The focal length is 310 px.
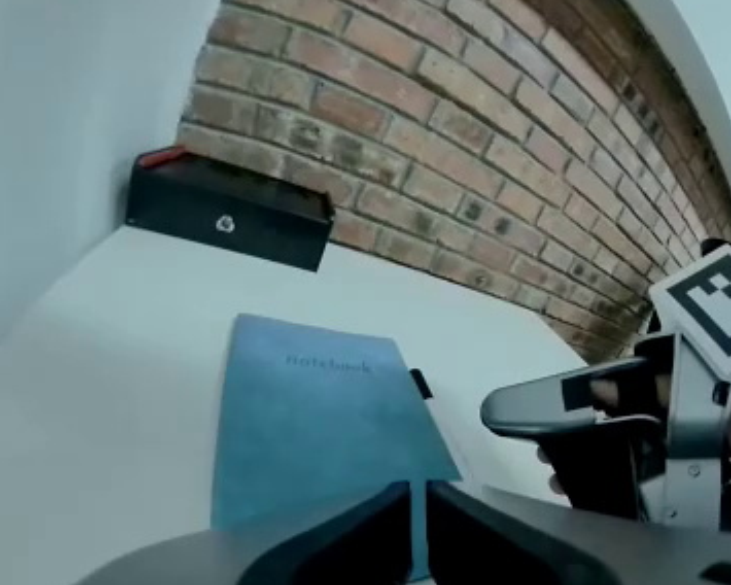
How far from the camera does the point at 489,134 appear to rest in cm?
50.1

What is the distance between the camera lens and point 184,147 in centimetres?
42.1

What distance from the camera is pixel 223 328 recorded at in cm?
25.3

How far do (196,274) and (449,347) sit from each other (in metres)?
0.297

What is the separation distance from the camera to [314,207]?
42.1 centimetres

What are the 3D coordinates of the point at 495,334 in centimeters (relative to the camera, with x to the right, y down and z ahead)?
(20.7, 6.6, 46.6)

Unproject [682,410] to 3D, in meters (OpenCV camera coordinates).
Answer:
(0.132, 0.047, 0.085)

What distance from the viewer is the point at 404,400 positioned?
0.770 ft

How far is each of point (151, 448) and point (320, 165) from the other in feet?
1.448

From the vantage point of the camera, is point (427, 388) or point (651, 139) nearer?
point (427, 388)

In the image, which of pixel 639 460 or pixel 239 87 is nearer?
pixel 639 460

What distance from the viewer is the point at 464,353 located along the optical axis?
372 mm

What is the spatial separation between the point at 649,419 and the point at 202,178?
46.2 centimetres

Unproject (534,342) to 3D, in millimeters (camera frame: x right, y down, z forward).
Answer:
(308, 89, 512)

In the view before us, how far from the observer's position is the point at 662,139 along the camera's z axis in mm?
541

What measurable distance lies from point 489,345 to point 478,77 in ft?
1.443

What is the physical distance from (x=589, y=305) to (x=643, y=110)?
0.535 metres

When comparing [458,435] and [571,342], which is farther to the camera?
[571,342]

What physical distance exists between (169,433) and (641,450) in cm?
26.1

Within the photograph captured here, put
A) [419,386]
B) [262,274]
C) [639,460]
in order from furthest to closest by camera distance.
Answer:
[262,274]
[419,386]
[639,460]

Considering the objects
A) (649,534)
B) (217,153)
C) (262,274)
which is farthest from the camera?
(217,153)

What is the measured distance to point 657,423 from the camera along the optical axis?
0.337 feet

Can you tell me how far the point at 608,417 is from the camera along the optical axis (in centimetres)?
12.4
